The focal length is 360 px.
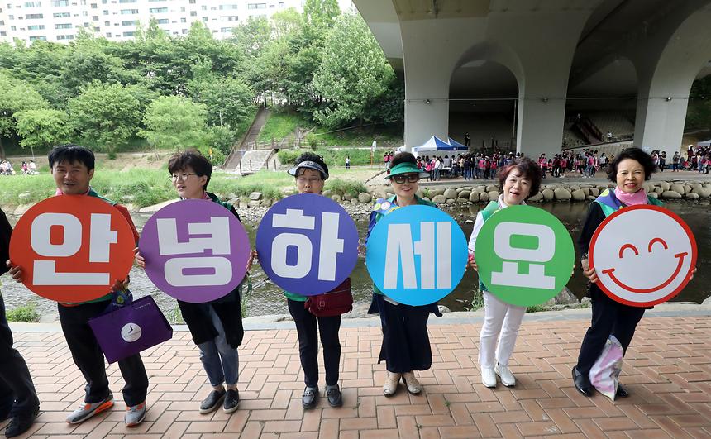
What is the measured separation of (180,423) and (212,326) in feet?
2.25

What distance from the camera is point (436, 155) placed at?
58.0ft

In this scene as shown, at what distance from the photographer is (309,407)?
2.51m

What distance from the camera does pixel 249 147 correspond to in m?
31.6

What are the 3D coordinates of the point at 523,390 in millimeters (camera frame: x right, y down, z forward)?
(1254, 1275, 2656)

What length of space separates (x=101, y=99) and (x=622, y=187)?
36.2 metres

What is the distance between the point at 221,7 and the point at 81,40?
38.4 meters

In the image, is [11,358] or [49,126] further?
[49,126]

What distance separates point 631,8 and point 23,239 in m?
23.0

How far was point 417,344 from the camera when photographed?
8.52ft

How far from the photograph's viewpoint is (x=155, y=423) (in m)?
2.42

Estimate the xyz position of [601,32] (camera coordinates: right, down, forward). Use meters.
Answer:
(13.88, -10.54, 20.11)

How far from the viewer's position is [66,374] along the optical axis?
9.89 feet

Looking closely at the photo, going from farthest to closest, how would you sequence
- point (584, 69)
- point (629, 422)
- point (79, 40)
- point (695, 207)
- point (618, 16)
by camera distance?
point (79, 40)
point (584, 69)
point (618, 16)
point (695, 207)
point (629, 422)

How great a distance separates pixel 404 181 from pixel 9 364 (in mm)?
2879

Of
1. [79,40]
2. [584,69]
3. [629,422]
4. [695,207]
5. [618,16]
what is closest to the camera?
[629,422]

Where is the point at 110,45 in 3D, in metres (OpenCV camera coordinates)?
(-25.06, -17.75, 36.44)

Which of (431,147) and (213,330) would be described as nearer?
(213,330)

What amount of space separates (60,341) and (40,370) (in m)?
0.56

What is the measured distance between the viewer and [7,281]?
7.79 meters

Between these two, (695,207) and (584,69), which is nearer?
(695,207)

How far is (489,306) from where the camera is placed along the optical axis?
258cm

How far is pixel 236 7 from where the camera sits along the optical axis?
6869 centimetres
